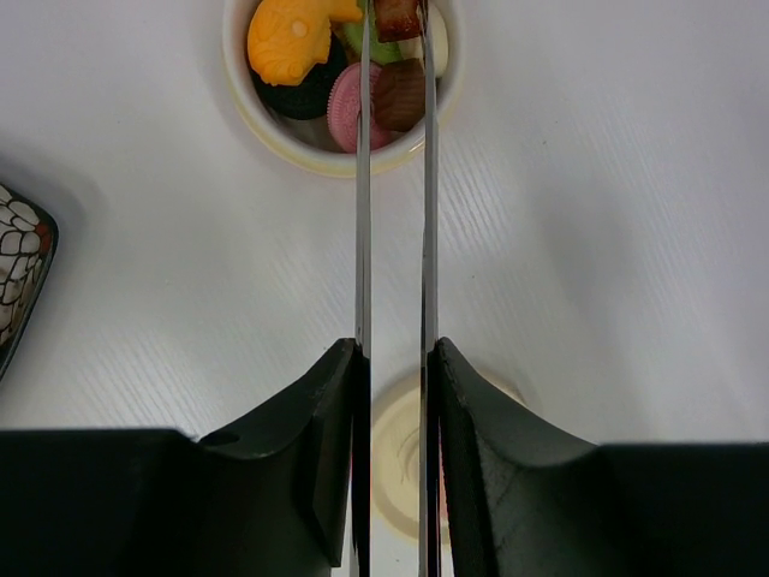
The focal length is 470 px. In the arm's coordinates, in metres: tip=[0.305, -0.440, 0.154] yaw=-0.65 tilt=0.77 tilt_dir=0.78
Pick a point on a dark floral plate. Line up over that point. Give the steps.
Dark floral plate: at (28, 227)
Spot straight below the gripper: (366, 297)
Gap right in the image ≈ -0.173 m
Gap up in the image ≈ 0.042 m
Image right, in the arm's axes = (cos(yaw), sin(yaw)) = (cos(-0.65), sin(-0.65)) = (0.796, -0.605)
Image up, in the arm's axes = (-sin(yaw), cos(yaw)) = (0.605, 0.796)
Move = gap right × image right + gap up × image up = -0.173 × (0.796, -0.605) + 0.042 × (0.605, 0.796) = (-0.112, 0.138) m
Target = tip + move = (0.305, -0.440) + (-0.112, 0.138) = (0.193, -0.302) m
Distance to move = √((-0.112)² + 0.138²) = 0.178 m
Lined up before moving (within 0.02 m)? 0.178 ≥ 0.02, so no
